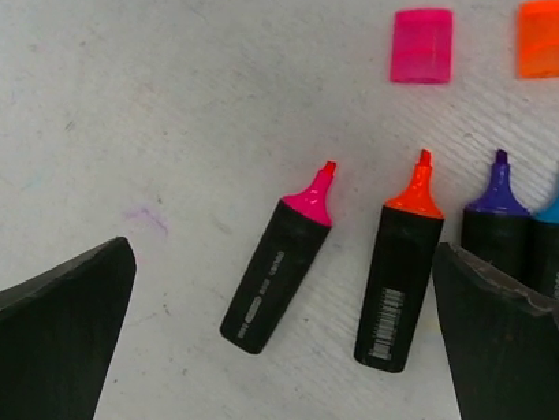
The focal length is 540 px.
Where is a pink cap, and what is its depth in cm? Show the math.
Location: (423, 30)
Edges: (420, 82), (423, 8)
Size in pixels = √((423 − 420)² + (82 − 8)²) = 74 px
True size ≈ 3.2 cm
Distance = focal length × true size ÷ size in pixels = 540 × 3.2 ÷ 74 = 23.4 cm
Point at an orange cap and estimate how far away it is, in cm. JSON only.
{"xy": [554, 49], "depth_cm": 21.7}
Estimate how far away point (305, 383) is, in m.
0.261
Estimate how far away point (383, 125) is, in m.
0.248
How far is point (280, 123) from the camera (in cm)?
26.0
